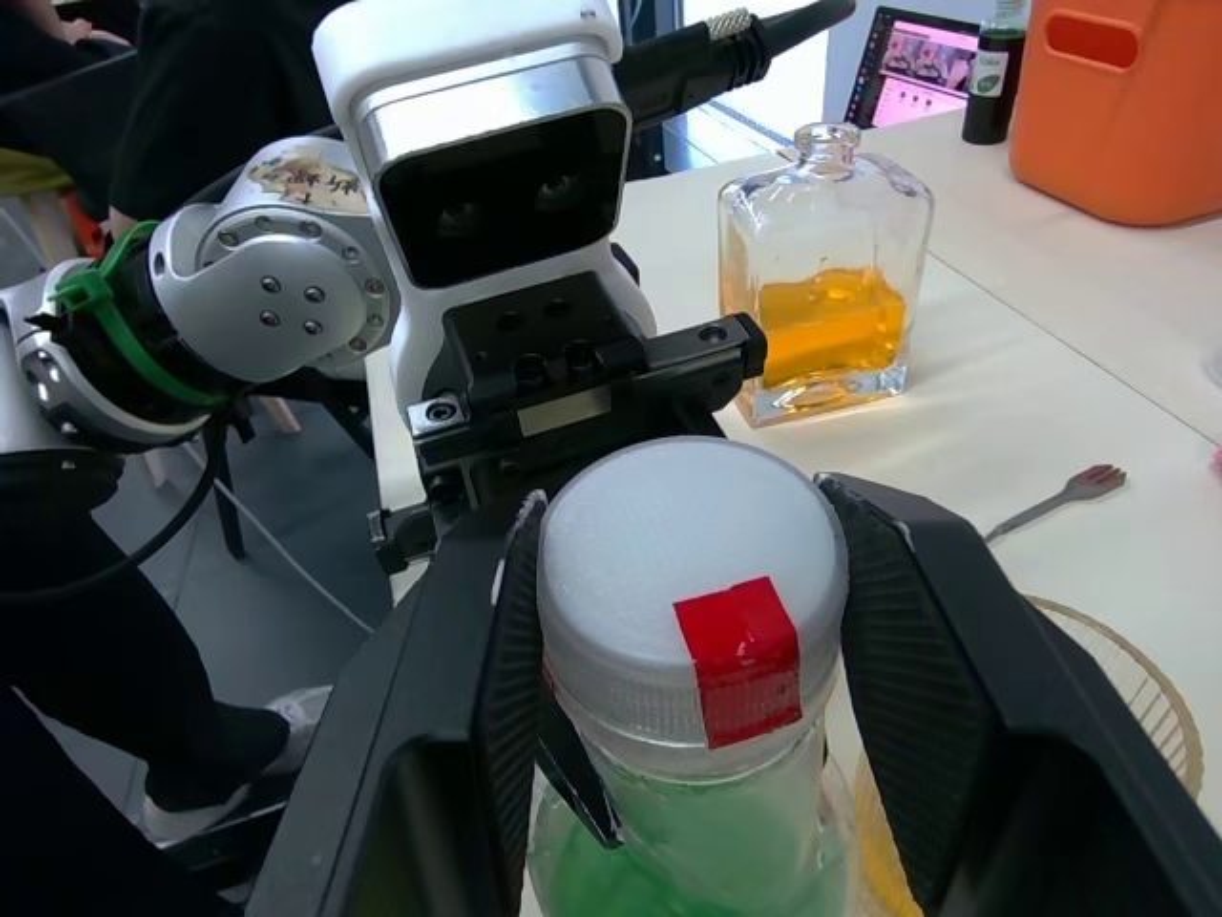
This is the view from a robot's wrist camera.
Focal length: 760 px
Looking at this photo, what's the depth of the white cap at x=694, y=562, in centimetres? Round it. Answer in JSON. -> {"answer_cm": 8}
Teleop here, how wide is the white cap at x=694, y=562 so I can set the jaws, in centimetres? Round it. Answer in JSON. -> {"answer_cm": 3}
